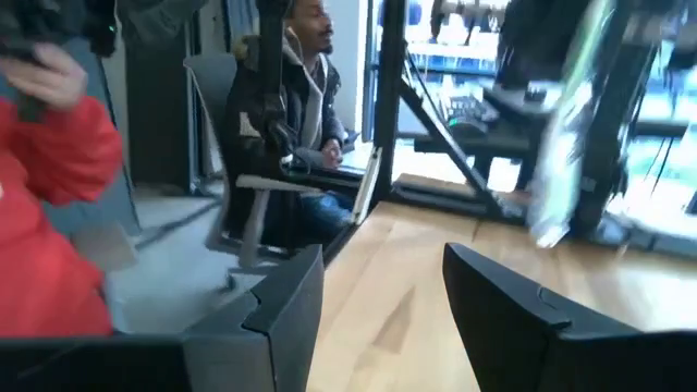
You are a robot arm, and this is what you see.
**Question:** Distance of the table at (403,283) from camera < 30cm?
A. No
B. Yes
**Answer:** A

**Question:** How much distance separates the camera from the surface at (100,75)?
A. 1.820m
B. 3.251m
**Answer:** A

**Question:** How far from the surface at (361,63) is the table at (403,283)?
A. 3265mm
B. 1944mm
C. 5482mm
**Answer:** A

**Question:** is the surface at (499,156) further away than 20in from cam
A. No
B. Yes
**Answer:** B

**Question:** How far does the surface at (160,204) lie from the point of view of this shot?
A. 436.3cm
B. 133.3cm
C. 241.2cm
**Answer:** C

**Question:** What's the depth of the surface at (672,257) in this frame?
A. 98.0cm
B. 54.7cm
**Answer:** B

